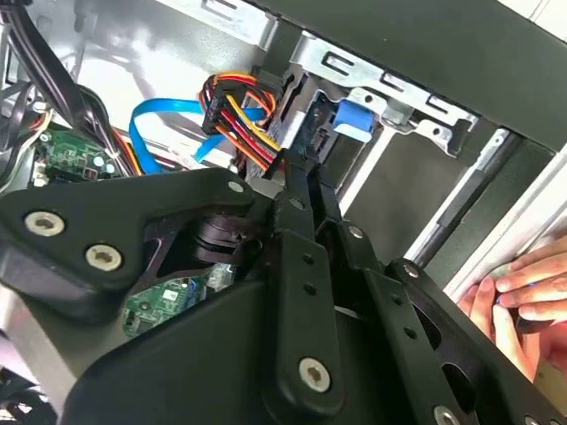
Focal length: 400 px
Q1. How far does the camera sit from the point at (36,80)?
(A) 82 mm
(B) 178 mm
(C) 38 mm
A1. B

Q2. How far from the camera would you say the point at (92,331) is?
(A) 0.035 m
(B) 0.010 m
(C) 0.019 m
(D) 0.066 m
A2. D

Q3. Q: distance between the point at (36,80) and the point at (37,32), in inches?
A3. 0.8 in

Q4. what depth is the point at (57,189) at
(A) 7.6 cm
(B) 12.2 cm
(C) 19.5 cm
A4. A

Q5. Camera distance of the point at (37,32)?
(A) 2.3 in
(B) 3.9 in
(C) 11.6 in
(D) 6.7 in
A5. D

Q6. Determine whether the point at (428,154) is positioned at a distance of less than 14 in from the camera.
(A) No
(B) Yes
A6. B

